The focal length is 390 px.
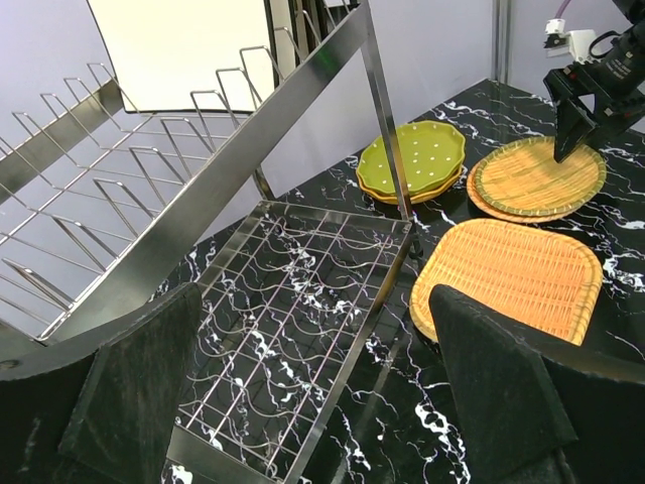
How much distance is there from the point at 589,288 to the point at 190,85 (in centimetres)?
48.4

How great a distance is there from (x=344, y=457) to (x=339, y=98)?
0.608m

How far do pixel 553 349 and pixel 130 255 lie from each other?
0.192 m

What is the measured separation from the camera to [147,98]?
0.395 m

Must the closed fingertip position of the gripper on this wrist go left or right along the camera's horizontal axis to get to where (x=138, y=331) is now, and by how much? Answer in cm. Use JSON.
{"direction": "left", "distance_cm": 4.4}

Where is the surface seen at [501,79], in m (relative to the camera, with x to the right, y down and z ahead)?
(0.396, -0.371, 0.868)

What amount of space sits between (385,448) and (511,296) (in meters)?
0.241

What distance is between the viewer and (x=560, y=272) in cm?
48.9

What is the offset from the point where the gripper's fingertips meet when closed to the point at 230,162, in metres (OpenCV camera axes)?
(-0.058, -0.072, 0.102)

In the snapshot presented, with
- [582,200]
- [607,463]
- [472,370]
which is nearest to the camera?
[607,463]

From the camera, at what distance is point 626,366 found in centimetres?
7.6

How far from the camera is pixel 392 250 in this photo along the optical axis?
2.069 feet

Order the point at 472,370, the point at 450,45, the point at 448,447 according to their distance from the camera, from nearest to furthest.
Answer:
the point at 472,370
the point at 448,447
the point at 450,45

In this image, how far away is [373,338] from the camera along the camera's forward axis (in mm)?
538

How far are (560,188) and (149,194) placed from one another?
0.669 m

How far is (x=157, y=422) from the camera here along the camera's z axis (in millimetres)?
108

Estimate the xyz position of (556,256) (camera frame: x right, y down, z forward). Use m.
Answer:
(0.301, 0.014, 0.503)

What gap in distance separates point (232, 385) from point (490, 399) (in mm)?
509

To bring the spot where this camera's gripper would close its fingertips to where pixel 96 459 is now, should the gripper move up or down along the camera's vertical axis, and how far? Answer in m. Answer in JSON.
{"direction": "down", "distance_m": 0.024}

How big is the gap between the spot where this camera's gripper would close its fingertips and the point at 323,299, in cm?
46.2

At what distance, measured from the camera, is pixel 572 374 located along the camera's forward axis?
6.9 cm

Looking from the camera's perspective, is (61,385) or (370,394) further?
(370,394)

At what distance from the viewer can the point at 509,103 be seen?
798mm

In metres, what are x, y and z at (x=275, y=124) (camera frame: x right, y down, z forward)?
(-0.035, -0.087, 0.282)

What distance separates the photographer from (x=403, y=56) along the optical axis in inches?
30.13

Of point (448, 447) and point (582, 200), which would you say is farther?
point (582, 200)
